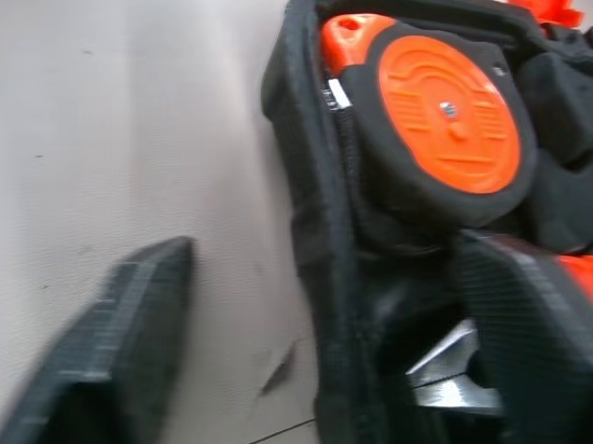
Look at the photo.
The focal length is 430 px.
range to the tape measure near [446, 100] (millimetres): 106
lens-to-point at [391, 39] distance (millimetres): 106
the case wall near [317, 214] distance from viewpoint (millimetres): 94
the point at [456, 179] camera distance (millimetres): 97
more distant: the point at [464, 363] or the point at [577, 105]: point at [577, 105]
estimated depth of the point at [53, 24] (millimetres): 112
the point at [221, 293] vs the point at [118, 335] farther: point at [221, 293]
